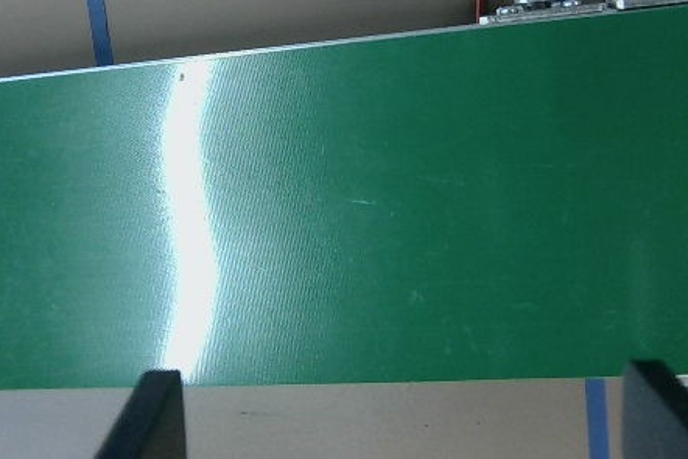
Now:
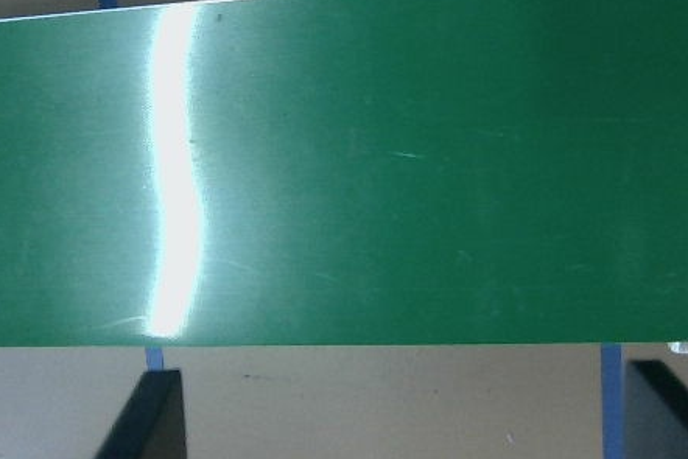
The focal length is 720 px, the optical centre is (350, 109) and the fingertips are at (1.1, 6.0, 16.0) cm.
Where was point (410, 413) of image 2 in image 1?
[401, 446]
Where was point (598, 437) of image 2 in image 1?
out of view
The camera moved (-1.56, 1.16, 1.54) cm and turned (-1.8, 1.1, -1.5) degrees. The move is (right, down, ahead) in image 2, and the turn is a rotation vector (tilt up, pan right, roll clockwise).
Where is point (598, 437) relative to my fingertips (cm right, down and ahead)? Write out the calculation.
In image 1: out of view, so can't triangulate
Estimated depth ≈ 36.7 cm
Right of the camera = (x − centre x) × depth ÷ focal length = (598 − 350) × 36.7 ÷ 720 = 12.6 cm
Down from the camera = (y − centre y) × depth ÷ focal length = (437 − 109) × 36.7 ÷ 720 = 16.7 cm
From the fingertips = (right, down, depth) − fingertips = (12.6, 16.7, 36.7) − (1.1, 6.0, 16.0) = (11.5, 10.7, 20.7) cm
Between the fingers? no
